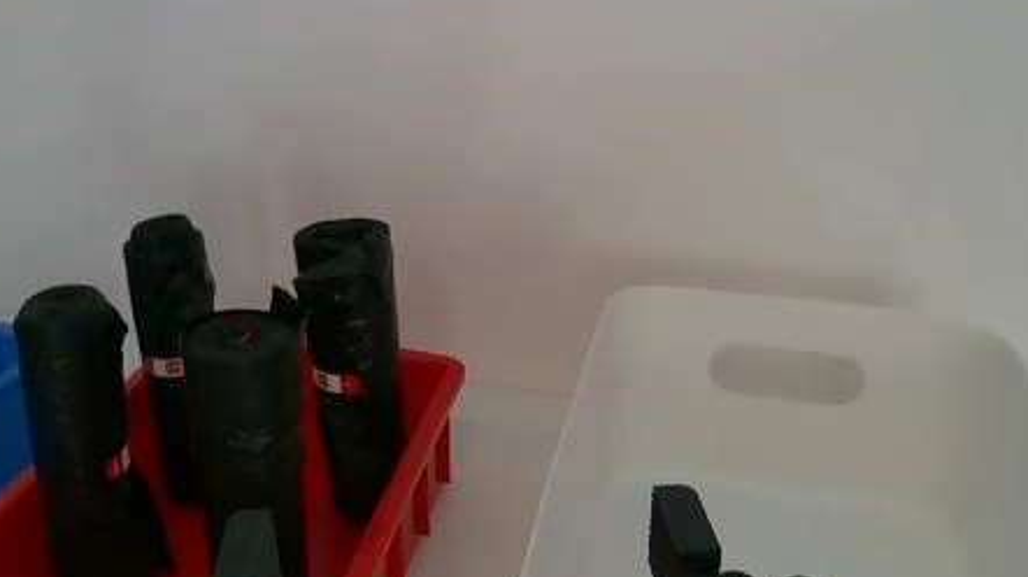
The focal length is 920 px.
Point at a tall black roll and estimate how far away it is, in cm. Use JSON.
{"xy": [243, 354], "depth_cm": 33.7}
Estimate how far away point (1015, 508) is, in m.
0.397
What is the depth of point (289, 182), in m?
0.616
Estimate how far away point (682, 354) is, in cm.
50.2
